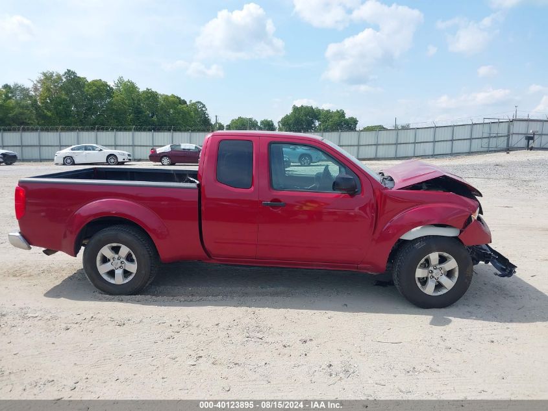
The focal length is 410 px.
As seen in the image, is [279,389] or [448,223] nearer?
[279,389]

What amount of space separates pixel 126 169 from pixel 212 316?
3.00m

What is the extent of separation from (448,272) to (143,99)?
238 feet

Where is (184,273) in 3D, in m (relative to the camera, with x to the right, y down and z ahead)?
(-1.24, 0.94, 5.64)

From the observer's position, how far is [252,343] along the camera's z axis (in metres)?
3.71

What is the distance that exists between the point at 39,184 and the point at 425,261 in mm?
4487

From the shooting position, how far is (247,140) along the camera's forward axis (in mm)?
4683

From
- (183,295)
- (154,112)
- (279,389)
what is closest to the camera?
(279,389)

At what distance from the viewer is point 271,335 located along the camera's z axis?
3.85 m

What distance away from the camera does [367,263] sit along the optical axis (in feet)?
15.0

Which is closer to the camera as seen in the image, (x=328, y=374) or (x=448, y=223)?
(x=328, y=374)

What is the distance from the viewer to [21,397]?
292cm

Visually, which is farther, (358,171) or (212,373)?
(358,171)

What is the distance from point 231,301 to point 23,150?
125 feet

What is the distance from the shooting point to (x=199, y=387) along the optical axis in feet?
9.97

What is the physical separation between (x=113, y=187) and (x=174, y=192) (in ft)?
2.37

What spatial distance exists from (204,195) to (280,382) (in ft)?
7.31

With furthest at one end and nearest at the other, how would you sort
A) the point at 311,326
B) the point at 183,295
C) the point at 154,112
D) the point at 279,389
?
the point at 154,112 → the point at 183,295 → the point at 311,326 → the point at 279,389

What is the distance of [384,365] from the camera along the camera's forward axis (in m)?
3.39

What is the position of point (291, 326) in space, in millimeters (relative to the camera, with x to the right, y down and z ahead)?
(177, 1206, 4024)

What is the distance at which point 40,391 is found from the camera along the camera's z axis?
3004 mm

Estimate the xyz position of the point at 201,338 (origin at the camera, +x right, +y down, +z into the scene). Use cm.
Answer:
(-67, 124, 377)

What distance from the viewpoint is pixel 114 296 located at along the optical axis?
15.4ft
